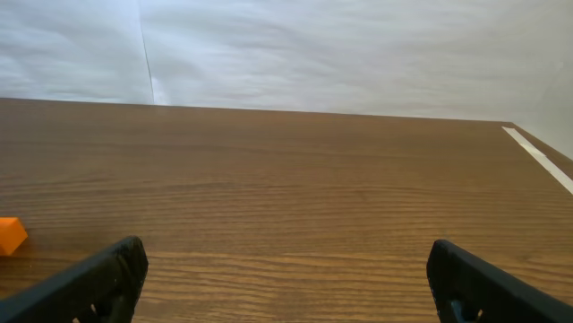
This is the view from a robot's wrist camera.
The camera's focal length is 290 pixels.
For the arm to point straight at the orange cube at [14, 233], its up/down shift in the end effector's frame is 12.5 centimeters down.
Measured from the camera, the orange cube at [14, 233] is 29.1 centimeters away.
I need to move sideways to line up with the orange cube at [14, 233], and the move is 27.3 centimeters left.
